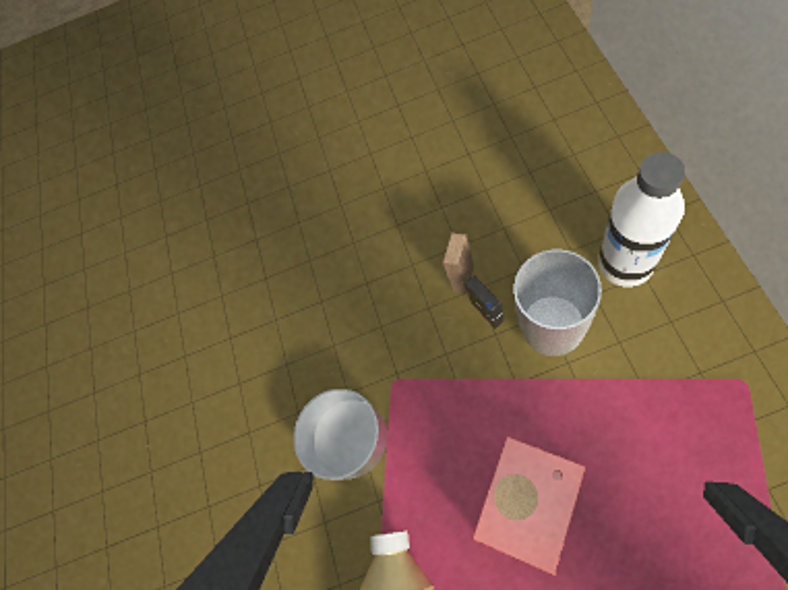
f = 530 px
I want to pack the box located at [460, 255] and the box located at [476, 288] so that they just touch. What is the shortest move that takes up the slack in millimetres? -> 10
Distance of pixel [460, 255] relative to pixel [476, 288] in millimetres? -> 33
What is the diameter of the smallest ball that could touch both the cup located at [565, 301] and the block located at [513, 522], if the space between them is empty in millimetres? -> 82
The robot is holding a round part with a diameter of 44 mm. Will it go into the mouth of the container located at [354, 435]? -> yes
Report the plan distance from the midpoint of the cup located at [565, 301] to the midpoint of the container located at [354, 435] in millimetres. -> 216
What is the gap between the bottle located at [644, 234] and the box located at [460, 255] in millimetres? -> 122
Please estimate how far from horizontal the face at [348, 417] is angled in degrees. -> 0
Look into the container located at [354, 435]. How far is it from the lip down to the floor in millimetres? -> 37
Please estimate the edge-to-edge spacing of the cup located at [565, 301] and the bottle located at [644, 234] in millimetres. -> 38
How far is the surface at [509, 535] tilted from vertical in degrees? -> 90
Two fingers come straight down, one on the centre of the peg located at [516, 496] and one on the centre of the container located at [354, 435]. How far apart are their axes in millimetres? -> 160
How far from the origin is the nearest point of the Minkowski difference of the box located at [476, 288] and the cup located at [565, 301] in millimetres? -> 14
